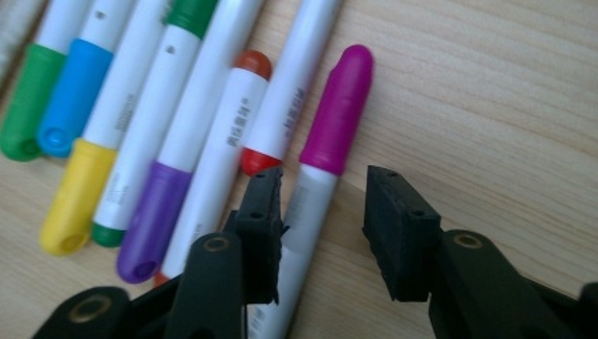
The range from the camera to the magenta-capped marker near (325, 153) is 4 inches.
